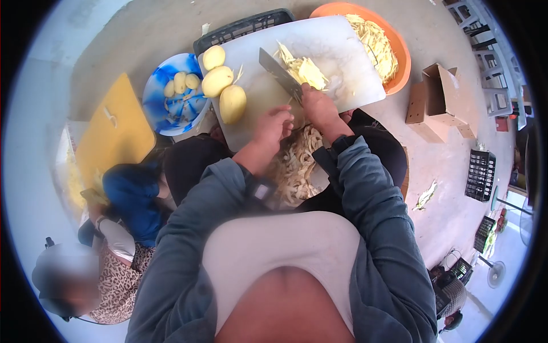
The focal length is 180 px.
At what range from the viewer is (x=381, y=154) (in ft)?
1.206

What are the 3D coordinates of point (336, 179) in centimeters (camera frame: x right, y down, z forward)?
(13.8, 2.7, 35.5)

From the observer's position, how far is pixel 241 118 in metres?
0.479

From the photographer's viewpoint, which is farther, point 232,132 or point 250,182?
point 232,132

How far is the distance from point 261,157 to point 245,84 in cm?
28.1

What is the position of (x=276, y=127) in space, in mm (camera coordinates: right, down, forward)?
(11, -76, 336)

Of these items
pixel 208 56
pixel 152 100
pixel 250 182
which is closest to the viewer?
pixel 250 182

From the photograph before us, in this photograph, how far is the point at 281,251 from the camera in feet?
0.641

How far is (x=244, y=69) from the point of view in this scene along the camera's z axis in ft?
1.565

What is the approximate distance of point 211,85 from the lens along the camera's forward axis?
42.9 centimetres

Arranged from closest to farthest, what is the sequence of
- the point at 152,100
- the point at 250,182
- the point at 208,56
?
the point at 250,182, the point at 208,56, the point at 152,100

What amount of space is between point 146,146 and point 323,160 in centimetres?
55.8

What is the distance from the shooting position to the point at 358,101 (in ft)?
1.586

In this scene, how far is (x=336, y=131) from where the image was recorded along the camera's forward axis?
1.100 feet

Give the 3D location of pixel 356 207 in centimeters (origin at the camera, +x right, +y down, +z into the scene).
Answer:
(16.3, 7.8, 30.2)

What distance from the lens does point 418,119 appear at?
0.638 metres

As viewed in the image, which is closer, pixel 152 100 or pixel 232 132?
pixel 232 132

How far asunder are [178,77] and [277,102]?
21.64 inches

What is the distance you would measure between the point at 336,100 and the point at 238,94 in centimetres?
28.8

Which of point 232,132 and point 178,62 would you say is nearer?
point 232,132

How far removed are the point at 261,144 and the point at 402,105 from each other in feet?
3.054

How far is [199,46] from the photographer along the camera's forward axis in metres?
0.472

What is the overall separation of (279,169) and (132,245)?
60.7 centimetres
